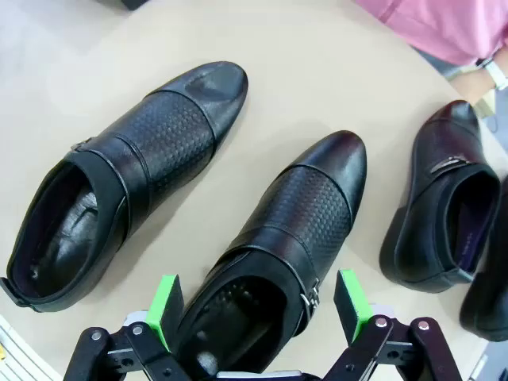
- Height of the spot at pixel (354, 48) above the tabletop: 0.0 cm.
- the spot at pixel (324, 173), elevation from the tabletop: 4.7 cm.
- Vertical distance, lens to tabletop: 26.3 cm.
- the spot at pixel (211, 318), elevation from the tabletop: 8.6 cm.
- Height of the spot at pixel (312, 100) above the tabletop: 0.0 cm.
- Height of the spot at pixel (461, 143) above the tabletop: 6.4 cm.
